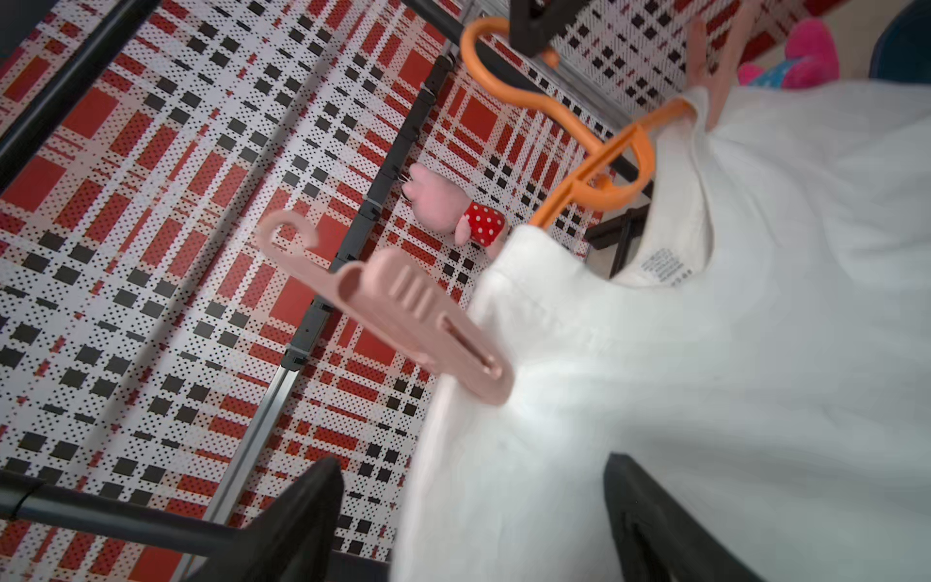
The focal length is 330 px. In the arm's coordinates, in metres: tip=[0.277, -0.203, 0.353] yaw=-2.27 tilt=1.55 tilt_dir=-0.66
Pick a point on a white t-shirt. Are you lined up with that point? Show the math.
White t-shirt: pixel (706, 377)
Going straight down, the gripper lands at: (470, 472)
Error right in the image ≈ 0.049 m
Error up in the image ≈ 0.030 m
Image right, in the arm's axes = (cos(yaw), sin(yaw)) = (cos(-2.27), sin(-2.27)) = (-0.644, -0.765)
Image up, in the arm's axes = (-sin(yaw), cos(yaw)) = (0.765, -0.644)
Move = error right × image right + error up × image up = 0.049 × (-0.644, -0.765) + 0.030 × (0.765, -0.644) = (-0.009, -0.057) m
Target = tip + move = (0.277, -0.203) + (-0.009, -0.057) = (0.268, -0.260) m
Length of the move = √((-0.009)² + (-0.057)²) = 0.058 m
Lined up (within 0.02 m)? 0.058 ≥ 0.02, so no
